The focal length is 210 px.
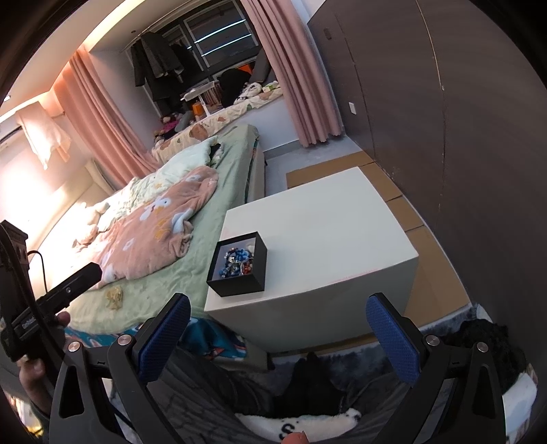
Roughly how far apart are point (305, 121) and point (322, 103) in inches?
9.13

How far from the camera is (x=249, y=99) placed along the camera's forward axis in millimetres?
1607

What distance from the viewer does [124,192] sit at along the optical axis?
4.311 feet

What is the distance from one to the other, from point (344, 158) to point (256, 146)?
708 millimetres

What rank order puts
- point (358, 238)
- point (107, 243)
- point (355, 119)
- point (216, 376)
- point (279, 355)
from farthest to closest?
point (355, 119)
point (107, 243)
point (279, 355)
point (216, 376)
point (358, 238)

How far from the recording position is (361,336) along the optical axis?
0.621 meters

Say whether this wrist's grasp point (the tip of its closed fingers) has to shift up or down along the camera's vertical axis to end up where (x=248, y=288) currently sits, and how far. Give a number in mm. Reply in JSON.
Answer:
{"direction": "down", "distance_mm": 64}

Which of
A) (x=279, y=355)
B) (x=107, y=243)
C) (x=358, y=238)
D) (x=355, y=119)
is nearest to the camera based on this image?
(x=358, y=238)

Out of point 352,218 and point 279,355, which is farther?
point 279,355

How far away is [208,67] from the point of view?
1948 mm

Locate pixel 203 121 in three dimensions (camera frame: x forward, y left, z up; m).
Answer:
(1.696, 0.691, 1.078)

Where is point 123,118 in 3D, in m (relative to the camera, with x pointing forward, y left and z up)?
(1.486, 1.570, 1.198)

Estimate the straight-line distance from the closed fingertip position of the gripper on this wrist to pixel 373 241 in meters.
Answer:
0.307

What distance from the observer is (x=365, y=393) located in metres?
0.350

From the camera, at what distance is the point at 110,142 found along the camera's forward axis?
1.556 m

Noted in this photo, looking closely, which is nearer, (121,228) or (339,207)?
(339,207)

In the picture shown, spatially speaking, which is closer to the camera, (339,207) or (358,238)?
(358,238)

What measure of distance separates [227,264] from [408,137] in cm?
88.7

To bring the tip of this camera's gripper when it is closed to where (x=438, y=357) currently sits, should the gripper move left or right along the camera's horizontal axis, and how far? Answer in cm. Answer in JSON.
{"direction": "right", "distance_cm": 5.9}

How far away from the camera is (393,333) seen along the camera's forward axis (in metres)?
0.075

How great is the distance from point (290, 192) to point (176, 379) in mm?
567

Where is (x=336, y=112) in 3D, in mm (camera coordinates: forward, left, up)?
(1588, -530, 1088)

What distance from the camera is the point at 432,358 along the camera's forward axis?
2.01 inches

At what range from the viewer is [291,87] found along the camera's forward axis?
140.0 centimetres

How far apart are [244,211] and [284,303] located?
33.1 centimetres

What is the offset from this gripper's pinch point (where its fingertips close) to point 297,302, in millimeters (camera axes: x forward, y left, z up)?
(251, -37, -89)

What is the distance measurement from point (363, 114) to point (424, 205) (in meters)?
0.736
